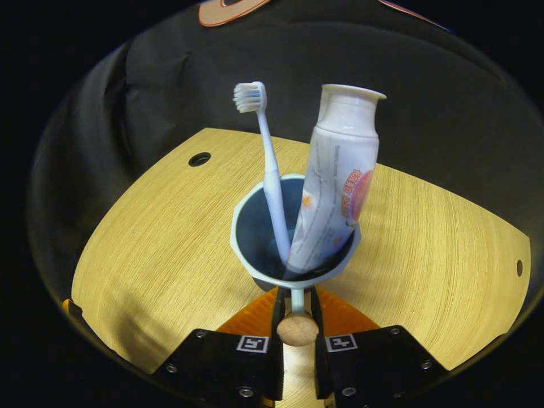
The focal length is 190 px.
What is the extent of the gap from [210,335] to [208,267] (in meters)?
0.193

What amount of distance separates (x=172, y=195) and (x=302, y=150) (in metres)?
0.319

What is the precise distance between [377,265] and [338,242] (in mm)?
163

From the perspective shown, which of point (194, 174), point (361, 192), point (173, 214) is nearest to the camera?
point (361, 192)

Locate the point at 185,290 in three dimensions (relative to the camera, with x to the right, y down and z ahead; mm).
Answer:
(-135, 144, 220)

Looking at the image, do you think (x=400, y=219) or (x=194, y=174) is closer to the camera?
(x=400, y=219)

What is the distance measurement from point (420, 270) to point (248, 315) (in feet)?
0.820

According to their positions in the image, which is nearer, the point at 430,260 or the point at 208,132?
the point at 430,260

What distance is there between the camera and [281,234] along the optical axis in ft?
0.454

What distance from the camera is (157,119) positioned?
0.484m

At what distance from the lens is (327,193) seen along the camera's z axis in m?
0.085

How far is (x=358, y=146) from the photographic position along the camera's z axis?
6.8cm

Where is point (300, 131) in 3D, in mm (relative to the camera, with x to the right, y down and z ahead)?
(63, -196, 395)

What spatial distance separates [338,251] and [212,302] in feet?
0.650

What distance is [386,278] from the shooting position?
19.1 cm

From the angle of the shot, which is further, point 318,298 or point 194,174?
point 194,174

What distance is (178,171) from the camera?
0.426 meters

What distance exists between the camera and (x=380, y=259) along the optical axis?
8.32 inches

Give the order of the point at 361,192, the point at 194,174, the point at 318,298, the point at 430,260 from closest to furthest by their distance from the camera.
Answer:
1. the point at 361,192
2. the point at 318,298
3. the point at 430,260
4. the point at 194,174

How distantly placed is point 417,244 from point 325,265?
8.34 inches

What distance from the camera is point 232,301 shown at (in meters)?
0.204

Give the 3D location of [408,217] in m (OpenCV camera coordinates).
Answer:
(0.230, 0.025, 0.243)

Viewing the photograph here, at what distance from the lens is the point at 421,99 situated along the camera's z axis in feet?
0.568
